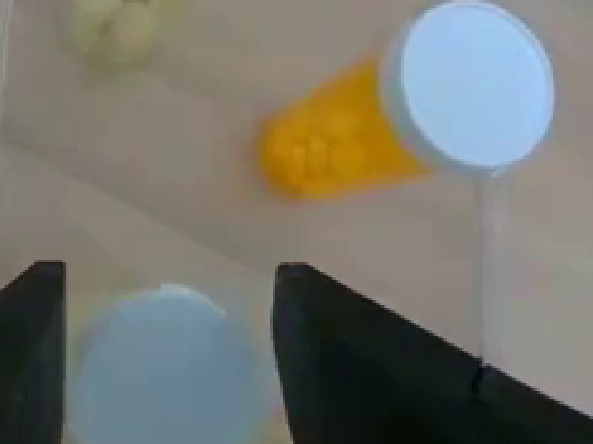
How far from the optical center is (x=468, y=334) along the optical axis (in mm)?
206

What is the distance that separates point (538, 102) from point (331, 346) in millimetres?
68

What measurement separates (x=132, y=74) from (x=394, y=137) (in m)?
0.070

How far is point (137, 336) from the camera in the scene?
9.7cm

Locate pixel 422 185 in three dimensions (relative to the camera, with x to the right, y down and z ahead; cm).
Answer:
(2.8, -0.9, 20.6)

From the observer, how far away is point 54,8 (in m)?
0.176

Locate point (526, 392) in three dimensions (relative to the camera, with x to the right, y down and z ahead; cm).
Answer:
(1.9, 1.4, 7.8)

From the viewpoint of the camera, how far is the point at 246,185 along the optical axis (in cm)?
18.9

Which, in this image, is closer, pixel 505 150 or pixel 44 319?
pixel 44 319

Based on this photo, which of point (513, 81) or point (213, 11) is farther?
point (213, 11)

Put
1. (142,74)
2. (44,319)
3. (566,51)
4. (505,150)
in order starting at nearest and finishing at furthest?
(44,319) → (505,150) → (142,74) → (566,51)

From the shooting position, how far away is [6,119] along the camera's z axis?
16.9 cm

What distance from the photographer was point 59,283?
0.096m

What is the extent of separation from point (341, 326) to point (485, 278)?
12.7cm

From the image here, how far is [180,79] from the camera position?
18.5cm

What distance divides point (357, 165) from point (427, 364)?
0.079m

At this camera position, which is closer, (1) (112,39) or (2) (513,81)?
(2) (513,81)

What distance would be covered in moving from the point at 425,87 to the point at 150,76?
74mm

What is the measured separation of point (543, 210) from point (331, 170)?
7.4 cm

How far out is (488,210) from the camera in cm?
21.2

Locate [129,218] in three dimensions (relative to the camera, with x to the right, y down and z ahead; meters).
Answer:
(-0.037, -0.001, 0.178)

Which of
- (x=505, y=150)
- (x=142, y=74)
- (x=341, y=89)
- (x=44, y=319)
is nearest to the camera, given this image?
(x=44, y=319)

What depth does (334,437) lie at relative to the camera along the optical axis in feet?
0.297
